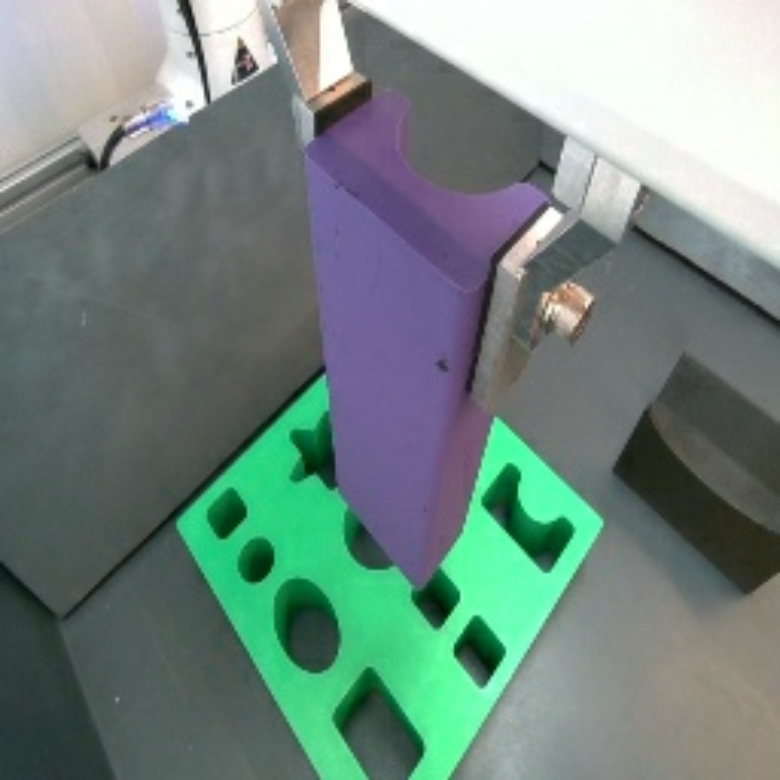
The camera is 37.8 cm above the table.
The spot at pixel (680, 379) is 2.6 cm above the table.
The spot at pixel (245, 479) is 5.0 cm above the table.
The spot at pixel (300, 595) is 2.7 cm above the table.
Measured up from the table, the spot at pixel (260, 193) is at 11.3 cm.
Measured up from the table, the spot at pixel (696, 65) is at 34.5 cm.
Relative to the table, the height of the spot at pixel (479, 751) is 0.0 cm.
